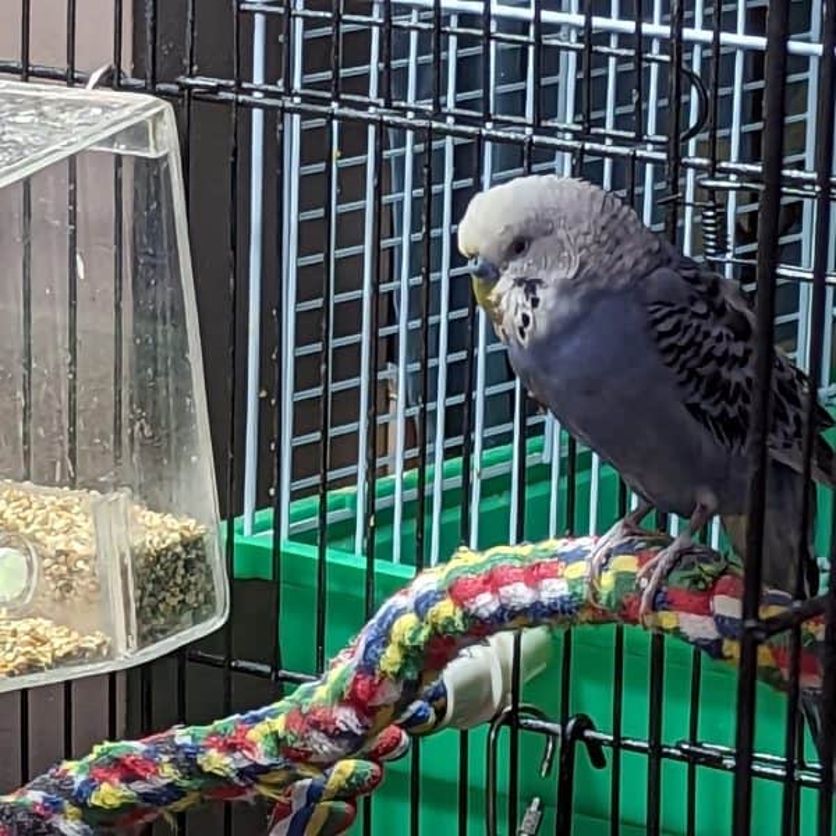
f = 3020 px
Please tell me the depth of the cage hook at (x=697, y=91) as seen from the camera.
Maybe 31 inches.
